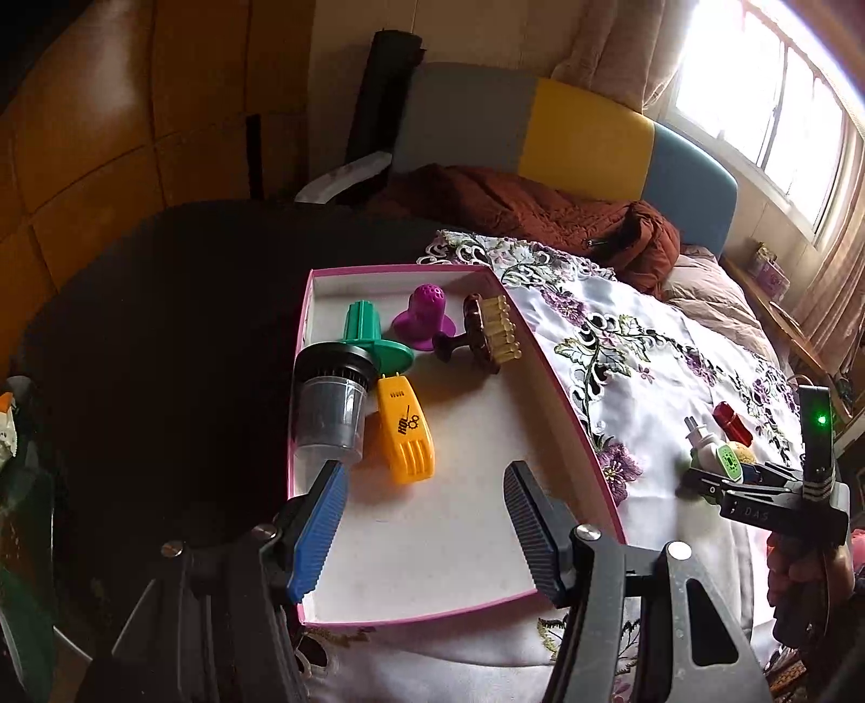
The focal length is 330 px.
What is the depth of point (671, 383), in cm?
30.7
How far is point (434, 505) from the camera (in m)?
0.196
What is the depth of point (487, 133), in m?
0.745
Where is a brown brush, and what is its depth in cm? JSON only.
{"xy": [491, 338], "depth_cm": 24.1}
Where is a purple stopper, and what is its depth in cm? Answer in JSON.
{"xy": [425, 318], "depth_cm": 27.4}
